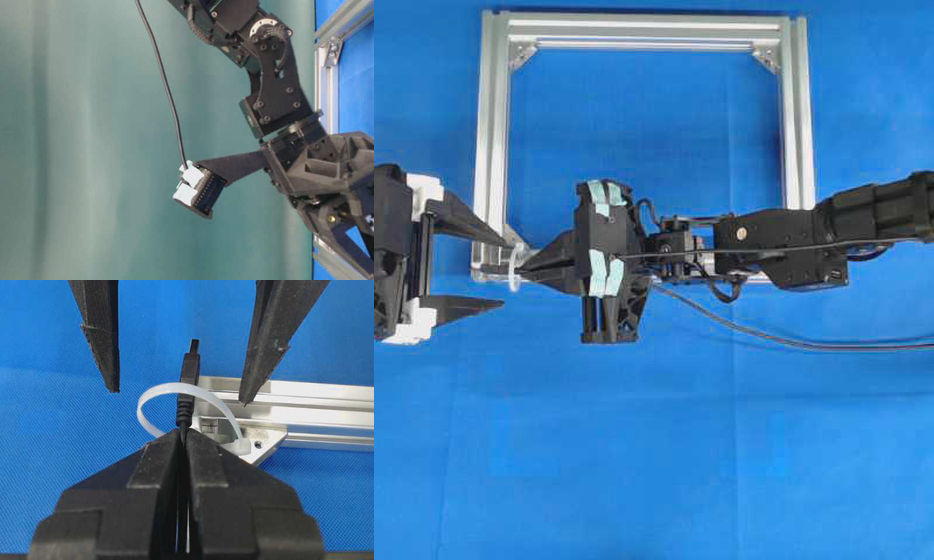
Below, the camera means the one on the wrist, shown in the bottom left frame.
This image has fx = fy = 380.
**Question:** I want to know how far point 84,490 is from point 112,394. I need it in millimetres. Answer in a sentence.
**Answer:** They're about 168 mm apart.

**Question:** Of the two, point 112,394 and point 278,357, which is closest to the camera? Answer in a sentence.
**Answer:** Point 278,357 is the nearer one.

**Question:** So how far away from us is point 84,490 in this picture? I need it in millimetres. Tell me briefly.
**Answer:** Depth: 82 mm.

